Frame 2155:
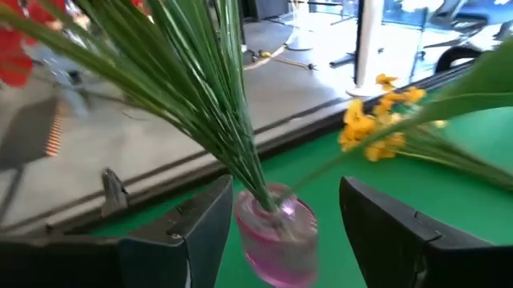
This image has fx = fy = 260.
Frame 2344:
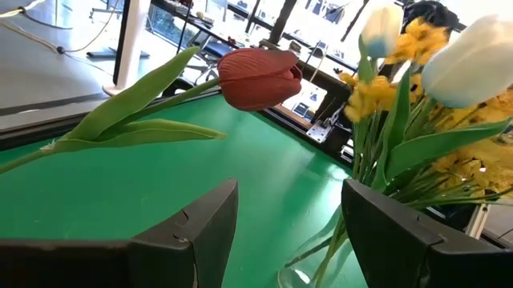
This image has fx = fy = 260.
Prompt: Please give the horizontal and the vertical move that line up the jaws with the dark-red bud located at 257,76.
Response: Left: 1.1 cm and up: 4.4 cm.

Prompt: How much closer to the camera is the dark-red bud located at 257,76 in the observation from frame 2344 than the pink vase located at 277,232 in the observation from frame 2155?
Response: 2.7 cm.

